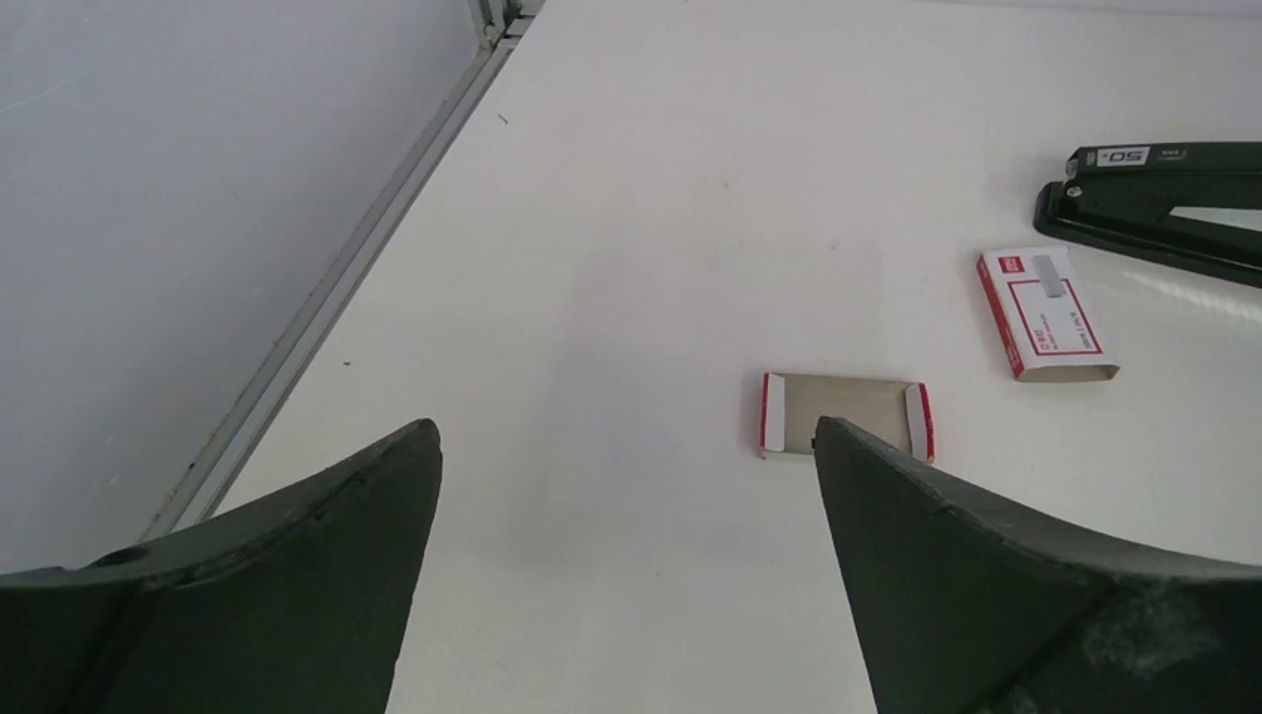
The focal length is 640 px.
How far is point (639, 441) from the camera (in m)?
0.276
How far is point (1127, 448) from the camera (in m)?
0.258
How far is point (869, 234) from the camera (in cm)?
33.4
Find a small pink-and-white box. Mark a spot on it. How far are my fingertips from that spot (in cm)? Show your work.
Where the fingertips would meet: at (627, 437), depth ~ 14.9 cm
Small pink-and-white box: at (1048, 314), depth ~ 28.3 cm
Ahead = object depth - fingertip depth = 28.3 - 14.9 = 13.4 cm
Right of the fingertips ~ 18.5 cm
Down from the fingertips ~ -3.9 cm
Straight-line distance = sqrt(ahead**2 + right**2 + down**2) = sqrt(13.4**2 + 18.5**2 + (-3.9)**2) = 23.2 cm
